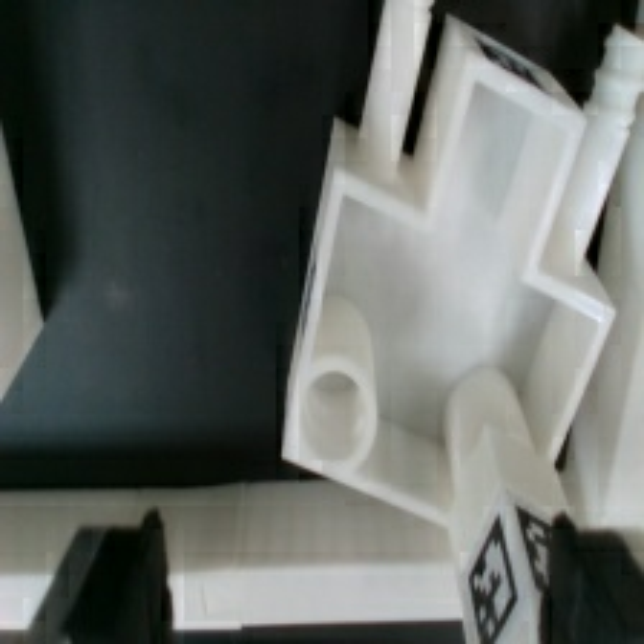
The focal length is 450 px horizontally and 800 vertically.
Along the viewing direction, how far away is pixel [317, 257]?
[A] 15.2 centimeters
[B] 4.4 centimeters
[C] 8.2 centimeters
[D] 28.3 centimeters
[A]
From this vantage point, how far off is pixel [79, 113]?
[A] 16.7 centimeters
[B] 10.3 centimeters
[A]
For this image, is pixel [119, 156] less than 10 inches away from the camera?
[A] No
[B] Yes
[B]
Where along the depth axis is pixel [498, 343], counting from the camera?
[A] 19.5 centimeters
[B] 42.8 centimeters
[A]
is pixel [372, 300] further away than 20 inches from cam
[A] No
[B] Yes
[A]
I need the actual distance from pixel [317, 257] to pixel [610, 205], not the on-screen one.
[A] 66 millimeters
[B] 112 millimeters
[B]
